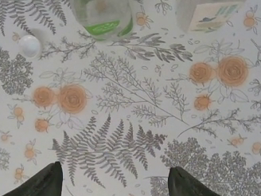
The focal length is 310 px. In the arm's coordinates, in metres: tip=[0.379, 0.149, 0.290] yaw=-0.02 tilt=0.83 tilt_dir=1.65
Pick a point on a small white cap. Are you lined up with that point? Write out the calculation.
Small white cap: pixel (29, 45)
Spot straight below the gripper: (140, 135)
Error right in the image: about -0.150 m
Error up in the image: about 0.122 m
Image right, in the arm's axes = (cos(yaw), sin(yaw)) = (cos(-0.02), sin(-0.02)) = (1.000, -0.020)
Image up, in the arm's axes = (-sin(yaw), cos(yaw)) = (0.020, 1.000)
Move = error right * image right + error up * image up = -0.150 * (1.000, -0.020) + 0.122 * (0.020, 1.000) = (-0.148, 0.125) m
Target = tip + move = (0.379, 0.149) + (-0.148, 0.125) = (0.231, 0.274) m
Distance to move = sqrt((-0.148)^2 + 0.125^2) = 0.194 m
Lined up (within 0.02 m)? 0.194 >= 0.02, so no
